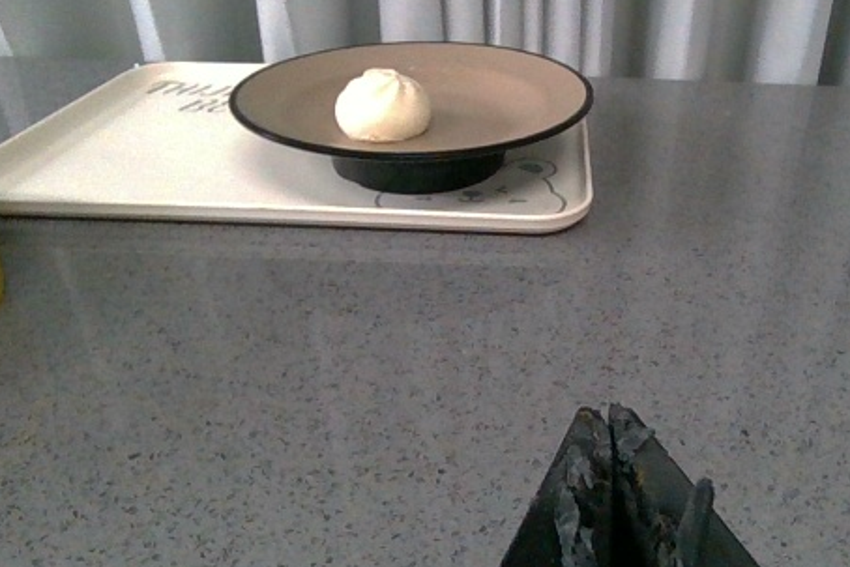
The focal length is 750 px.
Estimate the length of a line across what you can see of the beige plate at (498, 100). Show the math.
True size ≈ 21.8 cm
Edge pixels: (231, 102), (590, 102)
Size in pixels = 590 - 231 = 359 px
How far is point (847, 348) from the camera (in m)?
0.337
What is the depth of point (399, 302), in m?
0.361
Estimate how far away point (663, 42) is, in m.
0.697
